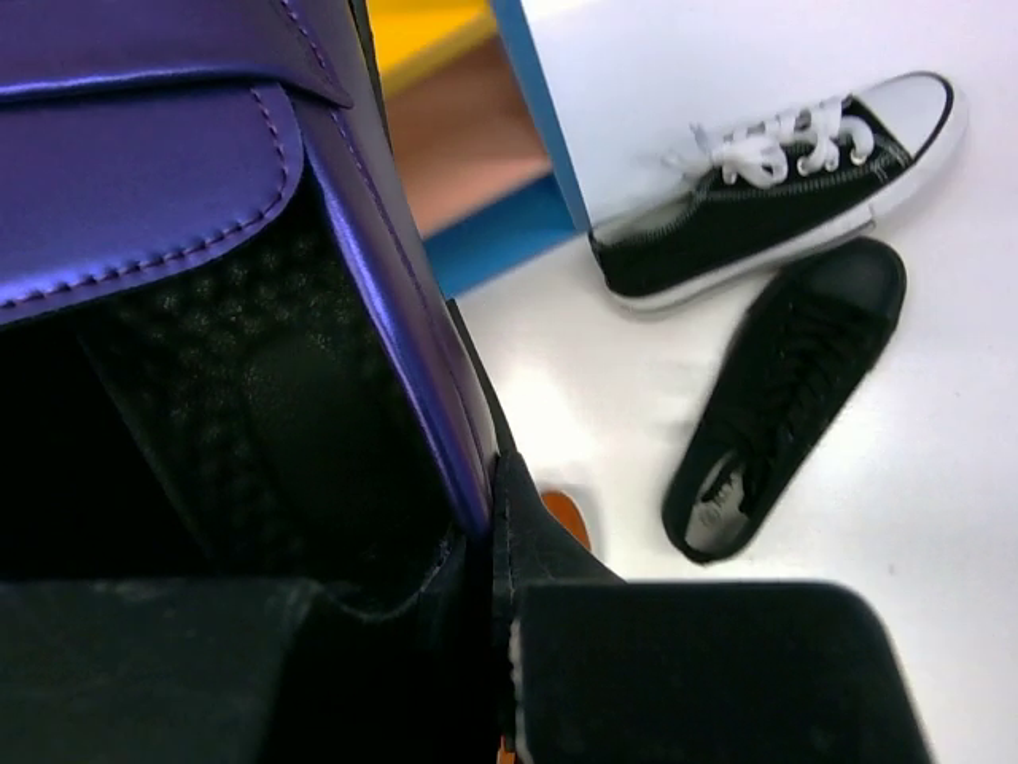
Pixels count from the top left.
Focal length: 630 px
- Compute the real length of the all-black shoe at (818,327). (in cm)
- 24.1 centimeters.
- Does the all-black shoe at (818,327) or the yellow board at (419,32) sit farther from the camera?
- The all-black shoe.
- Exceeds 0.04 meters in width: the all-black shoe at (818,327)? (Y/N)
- Y.
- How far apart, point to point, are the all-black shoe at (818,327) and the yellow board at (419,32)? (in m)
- 0.305 meters.
